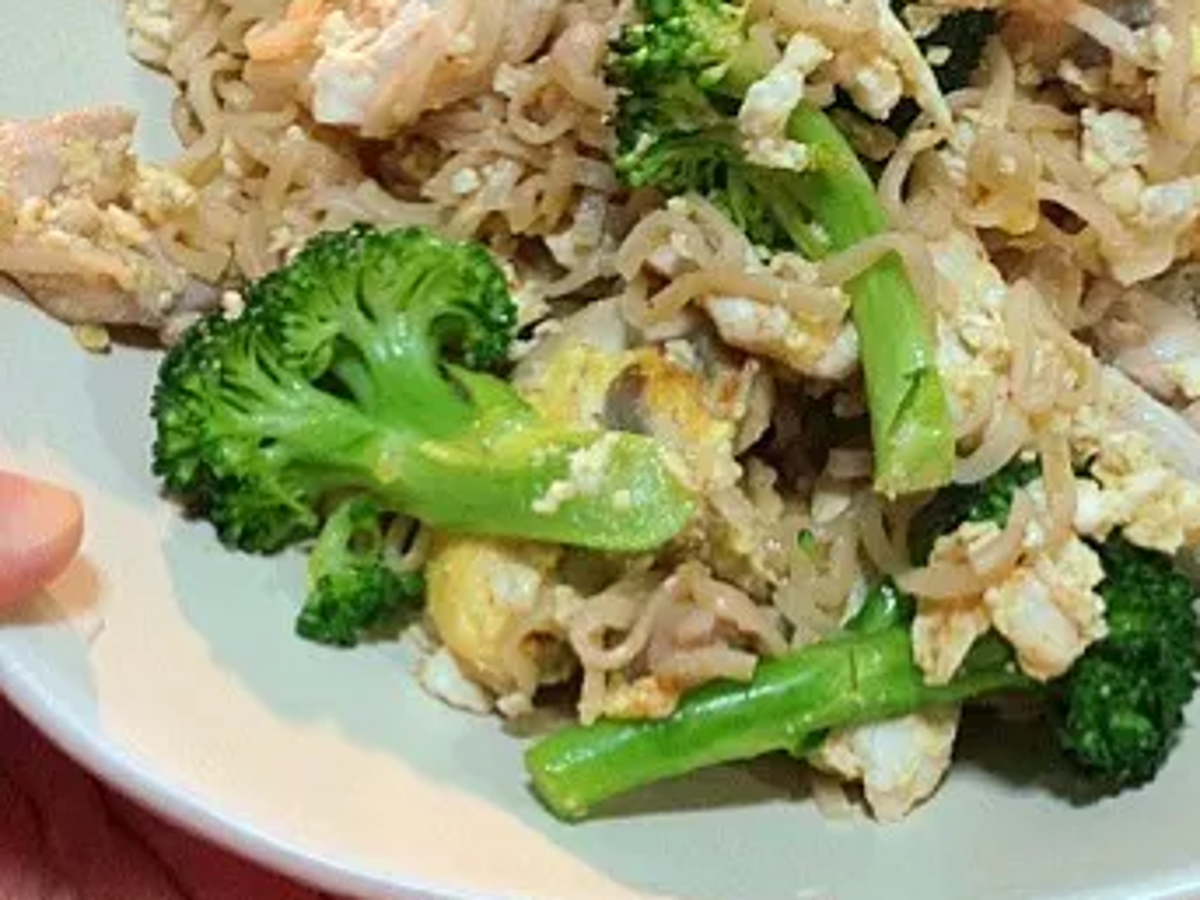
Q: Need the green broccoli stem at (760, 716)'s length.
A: ~0.064 meters
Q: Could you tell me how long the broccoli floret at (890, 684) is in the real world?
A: ~0.088 meters
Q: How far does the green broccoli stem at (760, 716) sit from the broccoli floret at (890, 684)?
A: ~0.018 meters
